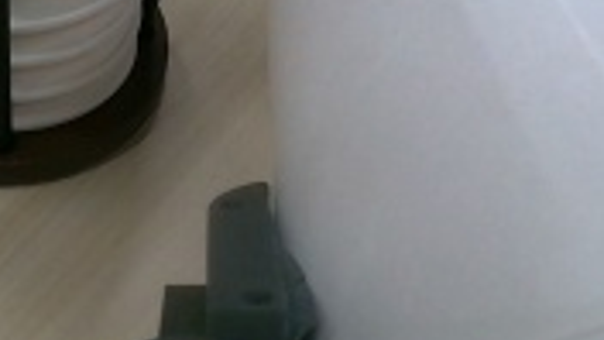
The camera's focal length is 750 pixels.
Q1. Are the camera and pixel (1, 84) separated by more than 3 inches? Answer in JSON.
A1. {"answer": true}

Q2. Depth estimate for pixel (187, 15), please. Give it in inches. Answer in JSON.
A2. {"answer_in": 11}

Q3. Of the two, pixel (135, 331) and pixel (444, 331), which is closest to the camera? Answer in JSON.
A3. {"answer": "pixel (444, 331)"}

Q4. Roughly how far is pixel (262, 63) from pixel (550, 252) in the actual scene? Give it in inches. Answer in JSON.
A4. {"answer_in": 8}

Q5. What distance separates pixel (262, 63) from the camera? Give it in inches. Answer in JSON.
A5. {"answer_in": 10}

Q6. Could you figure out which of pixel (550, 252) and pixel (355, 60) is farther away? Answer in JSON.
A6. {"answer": "pixel (355, 60)"}

